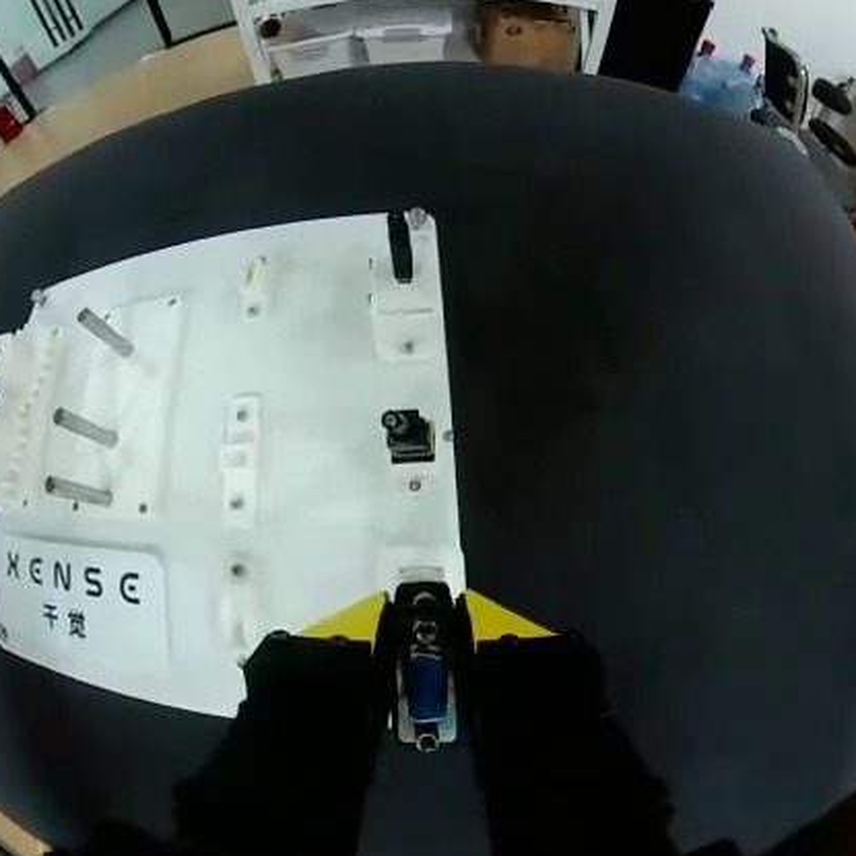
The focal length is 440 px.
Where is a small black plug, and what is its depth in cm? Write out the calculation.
Pixel: (405, 436)
Edge pixels: (408, 409), (408, 463)
Apparent span = 463 - 409 = 54 px
Actual span: about 2.1 cm
Depth = focal length * actual span / apparent span = 440 * 2.1 / 54 = 17.1 cm
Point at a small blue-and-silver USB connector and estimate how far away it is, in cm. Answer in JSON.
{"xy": [425, 683], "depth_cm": 9.2}
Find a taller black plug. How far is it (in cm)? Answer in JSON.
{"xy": [401, 244], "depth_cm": 16.1}
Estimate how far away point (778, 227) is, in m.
0.24
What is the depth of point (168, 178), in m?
0.24
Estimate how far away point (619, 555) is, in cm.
17.5
